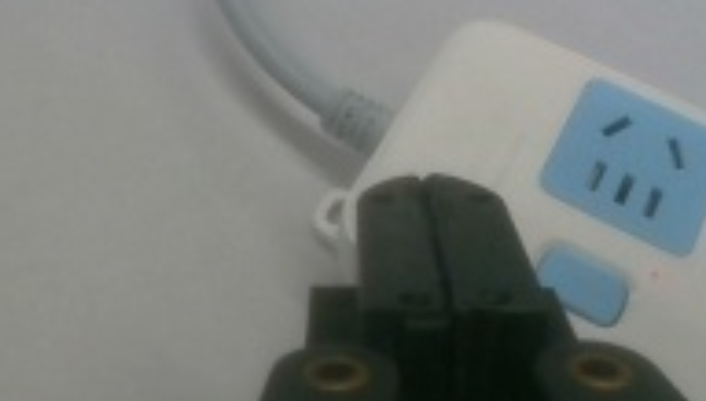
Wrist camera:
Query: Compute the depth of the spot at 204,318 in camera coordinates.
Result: 18.0 centimetres
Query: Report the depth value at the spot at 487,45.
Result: 18.3 centimetres
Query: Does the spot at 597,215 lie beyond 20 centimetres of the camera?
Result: No
